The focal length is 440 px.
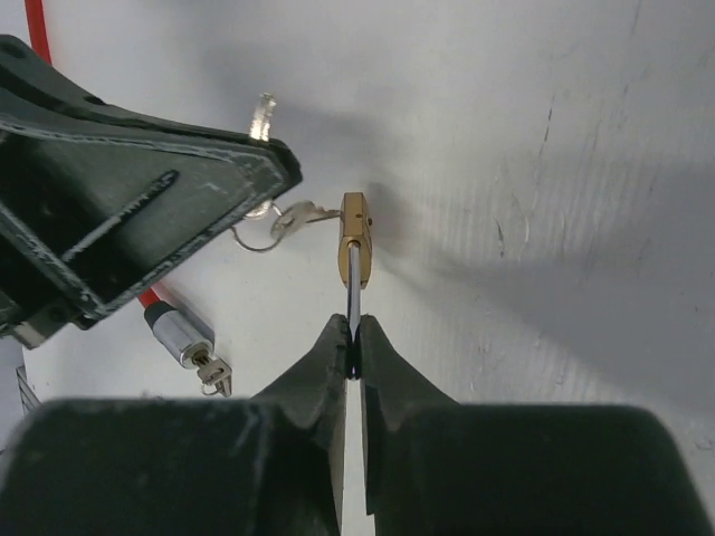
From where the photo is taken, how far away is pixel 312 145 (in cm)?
20.9

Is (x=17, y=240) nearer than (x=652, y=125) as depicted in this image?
No

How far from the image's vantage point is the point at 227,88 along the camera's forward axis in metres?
0.245

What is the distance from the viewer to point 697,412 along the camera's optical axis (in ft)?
0.411

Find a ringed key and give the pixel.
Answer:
(292, 218)

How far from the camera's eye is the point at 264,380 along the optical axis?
270 millimetres

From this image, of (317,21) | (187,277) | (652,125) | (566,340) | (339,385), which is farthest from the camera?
(187,277)

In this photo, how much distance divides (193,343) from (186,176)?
0.175 metres

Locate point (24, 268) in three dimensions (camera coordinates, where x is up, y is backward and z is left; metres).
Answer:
(0.001, -0.150, 0.117)

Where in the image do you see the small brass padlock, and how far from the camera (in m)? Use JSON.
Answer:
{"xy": [355, 237], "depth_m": 0.157}

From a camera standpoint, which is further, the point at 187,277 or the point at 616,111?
the point at 187,277

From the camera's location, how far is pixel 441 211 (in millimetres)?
170

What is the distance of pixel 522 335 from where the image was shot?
0.513 feet

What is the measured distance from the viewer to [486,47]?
0.147 m

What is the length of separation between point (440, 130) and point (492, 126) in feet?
0.067

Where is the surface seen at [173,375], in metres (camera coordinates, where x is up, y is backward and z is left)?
(-0.086, -0.355, 0.152)

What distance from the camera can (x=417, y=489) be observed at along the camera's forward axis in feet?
0.110

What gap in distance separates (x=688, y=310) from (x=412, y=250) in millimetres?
95

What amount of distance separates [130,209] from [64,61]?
14.29 inches
